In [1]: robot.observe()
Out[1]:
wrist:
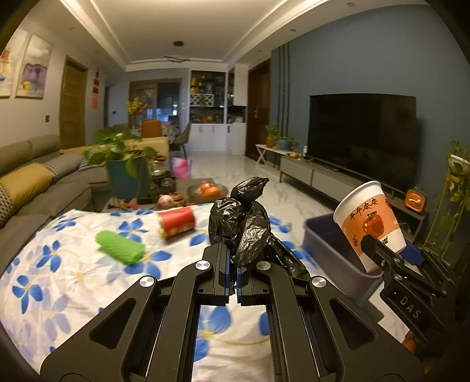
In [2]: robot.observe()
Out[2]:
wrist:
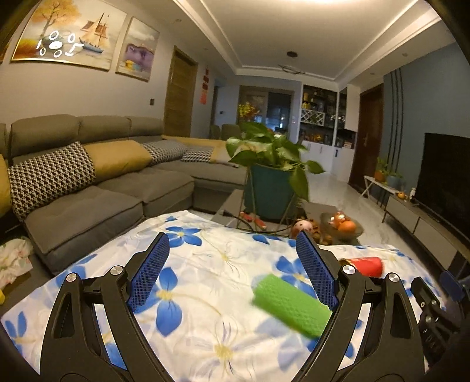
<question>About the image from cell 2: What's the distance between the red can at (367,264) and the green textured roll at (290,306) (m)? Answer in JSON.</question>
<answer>{"result_m": 0.17}</answer>
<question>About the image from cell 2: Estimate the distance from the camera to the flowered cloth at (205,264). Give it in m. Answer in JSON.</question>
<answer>{"result_m": 0.27}</answer>
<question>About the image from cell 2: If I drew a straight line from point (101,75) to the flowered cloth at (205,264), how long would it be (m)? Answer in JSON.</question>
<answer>{"result_m": 1.93}</answer>
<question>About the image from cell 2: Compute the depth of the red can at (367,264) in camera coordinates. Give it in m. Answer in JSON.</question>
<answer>{"result_m": 0.23}</answer>
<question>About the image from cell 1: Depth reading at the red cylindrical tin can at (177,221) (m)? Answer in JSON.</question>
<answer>{"result_m": 0.38}</answer>
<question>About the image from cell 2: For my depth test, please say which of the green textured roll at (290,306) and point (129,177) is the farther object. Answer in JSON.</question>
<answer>{"result": "point (129,177)"}</answer>
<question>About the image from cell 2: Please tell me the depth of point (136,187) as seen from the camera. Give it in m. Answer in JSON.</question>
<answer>{"result_m": 1.05}</answer>
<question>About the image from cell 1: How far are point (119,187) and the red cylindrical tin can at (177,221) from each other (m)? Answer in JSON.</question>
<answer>{"result_m": 0.36}</answer>
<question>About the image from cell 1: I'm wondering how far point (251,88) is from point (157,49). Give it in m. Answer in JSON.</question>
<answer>{"result_m": 2.50}</answer>
